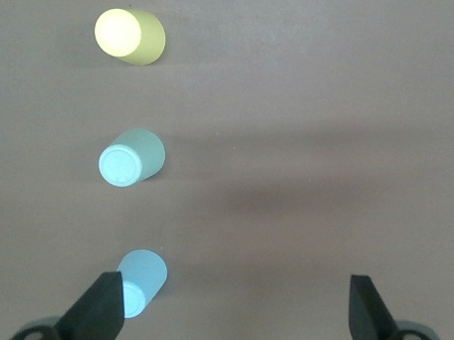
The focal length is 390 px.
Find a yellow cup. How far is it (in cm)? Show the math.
Position in the image: (130, 35)
Opposite edges: (130, 9), (130, 63)
Apparent size = 63 - 9 = 54 px
Actual size ~ 6.6 cm
Distance from the camera = focal length * actual size / apparent size = 390 * 6.6 / 54 = 47.7 cm
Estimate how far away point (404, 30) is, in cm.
54.0
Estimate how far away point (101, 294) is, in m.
0.130
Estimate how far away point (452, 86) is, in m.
0.553
